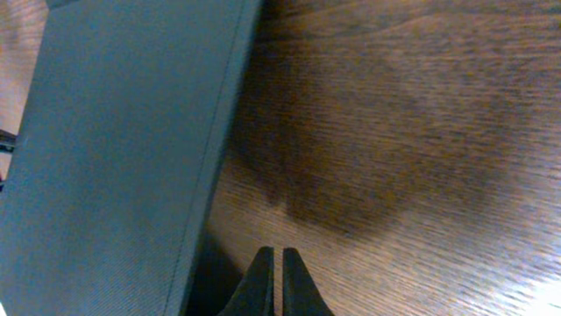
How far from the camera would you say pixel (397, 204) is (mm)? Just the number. 86
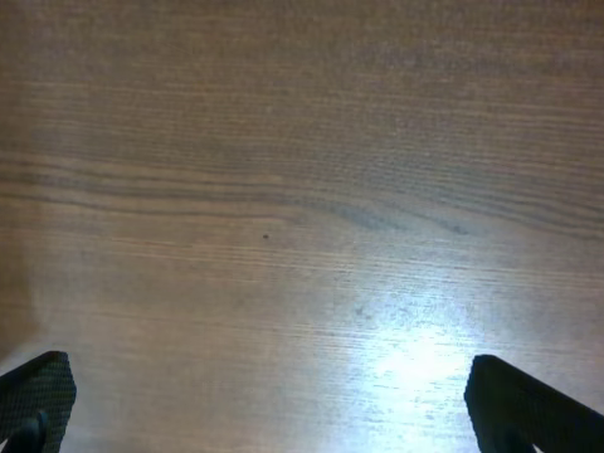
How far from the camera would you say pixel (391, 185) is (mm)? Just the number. 232
